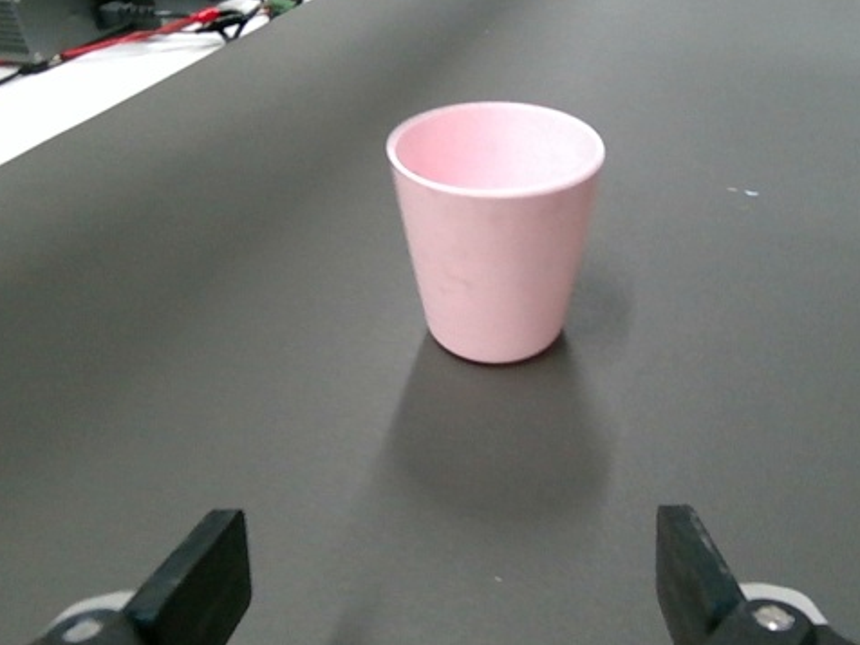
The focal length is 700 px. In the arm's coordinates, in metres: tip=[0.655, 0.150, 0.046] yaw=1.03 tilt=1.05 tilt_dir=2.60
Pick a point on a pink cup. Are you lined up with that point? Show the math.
Pink cup: at (492, 176)
Spot straight below the gripper: (464, 642)
Offset right in the image: about 0.008 m
Offset up in the image: about 0.160 m
Image right, in the arm's axes = (cos(yaw), sin(yaw)) = (cos(1.03), sin(1.03)) = (0.515, 0.857)
Image up, in the arm's axes = (-sin(yaw), cos(yaw)) = (-0.857, 0.515)
Move = offset right * image right + offset up * image up = 0.008 * (0.515, 0.857) + 0.160 * (-0.857, 0.515) = (-0.133, 0.089) m
New position = tip + move = (0.655, 0.150) + (-0.133, 0.089) = (0.522, 0.239) m
Length of the move = sqrt((-0.133)^2 + 0.089^2) = 0.160 m
Lined up (within 0.02 m)? 0.160 >= 0.02, so no
